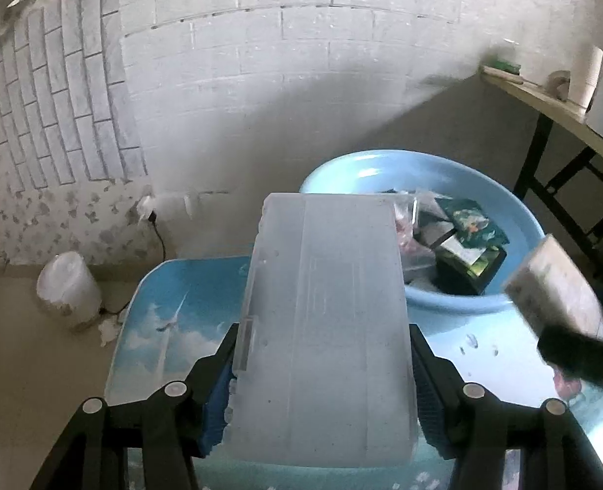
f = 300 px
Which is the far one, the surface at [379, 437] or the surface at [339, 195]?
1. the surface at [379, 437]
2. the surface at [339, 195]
2
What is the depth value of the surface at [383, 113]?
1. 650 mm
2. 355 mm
1
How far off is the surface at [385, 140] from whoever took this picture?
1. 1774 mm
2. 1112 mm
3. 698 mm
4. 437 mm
3
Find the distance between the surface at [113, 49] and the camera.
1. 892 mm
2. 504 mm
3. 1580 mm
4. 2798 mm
2
